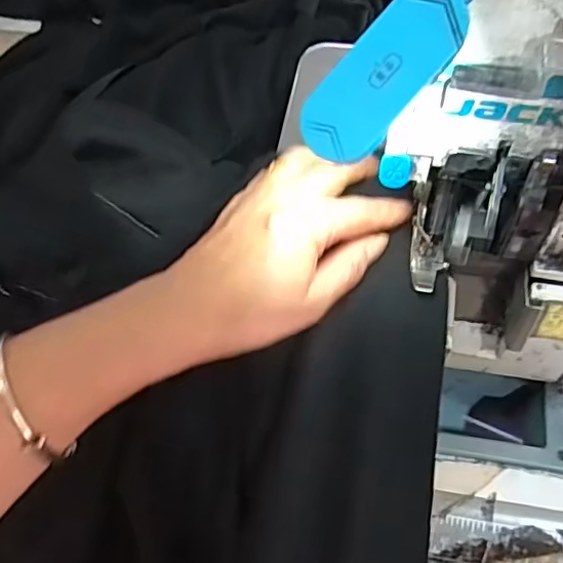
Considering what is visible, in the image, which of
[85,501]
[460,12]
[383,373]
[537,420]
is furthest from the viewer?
[537,420]

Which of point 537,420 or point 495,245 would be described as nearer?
point 495,245

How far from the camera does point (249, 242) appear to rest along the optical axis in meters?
0.285

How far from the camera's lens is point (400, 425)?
29.3 cm

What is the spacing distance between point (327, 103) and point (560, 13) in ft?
0.319

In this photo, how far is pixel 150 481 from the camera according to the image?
345mm

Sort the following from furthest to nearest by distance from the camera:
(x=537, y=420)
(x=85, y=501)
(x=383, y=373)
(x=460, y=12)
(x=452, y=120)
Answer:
(x=537, y=420)
(x=85, y=501)
(x=383, y=373)
(x=452, y=120)
(x=460, y=12)

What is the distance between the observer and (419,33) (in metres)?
0.225

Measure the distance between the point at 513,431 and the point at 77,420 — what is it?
1.084ft

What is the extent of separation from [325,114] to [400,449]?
161 mm

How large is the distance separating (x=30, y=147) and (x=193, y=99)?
112mm

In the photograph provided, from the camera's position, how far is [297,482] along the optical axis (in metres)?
0.298

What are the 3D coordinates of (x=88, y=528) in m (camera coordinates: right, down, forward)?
(-0.111, 0.143, 0.356)

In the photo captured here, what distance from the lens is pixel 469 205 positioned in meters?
0.305

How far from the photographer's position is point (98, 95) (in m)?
0.439

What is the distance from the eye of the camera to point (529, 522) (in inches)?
14.30

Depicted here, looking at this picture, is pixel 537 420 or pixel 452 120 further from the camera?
pixel 537 420

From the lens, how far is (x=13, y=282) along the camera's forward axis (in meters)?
0.357

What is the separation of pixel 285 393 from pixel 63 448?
10.9 centimetres

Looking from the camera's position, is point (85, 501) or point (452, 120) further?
point (85, 501)

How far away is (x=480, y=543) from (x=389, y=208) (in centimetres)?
21.1

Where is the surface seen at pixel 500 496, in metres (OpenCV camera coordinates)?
(0.135, 0.133, 0.369)

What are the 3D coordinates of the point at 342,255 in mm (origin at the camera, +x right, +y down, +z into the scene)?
(31, -13, 313)
